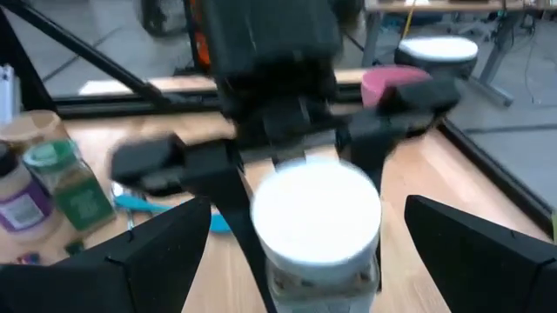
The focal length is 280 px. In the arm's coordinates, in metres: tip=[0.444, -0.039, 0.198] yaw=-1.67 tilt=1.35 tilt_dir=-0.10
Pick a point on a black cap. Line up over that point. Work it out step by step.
Black cap: at (9, 159)
Going straight down, the gripper lands at: (307, 205)
Offset right in the image: about -0.282 m
Offset up in the image: about 0.152 m
Image right, in the arm's axes = (cos(yaw), sin(yaw)) = (cos(-1.67), sin(-1.67)) = (-0.099, -0.995)
Image up, in the arm's axes = (-sin(yaw), cos(yaw)) = (0.995, -0.099)
Move = offset right * image right + offset up * image up = -0.282 * (-0.099, -0.995) + 0.152 * (0.995, -0.099) = (0.179, 0.266) m
Target = tip + move = (0.444, -0.039) + (0.179, 0.266) = (0.623, 0.227) m
Distance to move = sqrt(0.179^2 + 0.266^2) = 0.321 m
Lined up to begin with (within 0.02 m)? 0.321 >= 0.02, so no
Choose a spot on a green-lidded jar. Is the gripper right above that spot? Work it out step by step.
Green-lidded jar: at (53, 160)
Going straight down, the gripper lands at: (307, 205)
Offset right in the image: about -0.230 m
Offset up in the image: about 0.143 m
Image right, in the arm's axes = (cos(yaw), sin(yaw)) = (cos(-1.67), sin(-1.67)) = (-0.099, -0.995)
Image up, in the arm's axes = (-sin(yaw), cos(yaw)) = (0.995, -0.099)
Move = offset right * image right + offset up * image up = -0.230 * (-0.099, -0.995) + 0.143 * (0.995, -0.099) = (0.165, 0.215) m
Target = tip + move = (0.444, -0.039) + (0.165, 0.215) = (0.609, 0.176) m
Distance to move = sqrt(0.165^2 + 0.215^2) = 0.271 m
Lined up (within 0.02 m)? 0.271 >= 0.02, so no
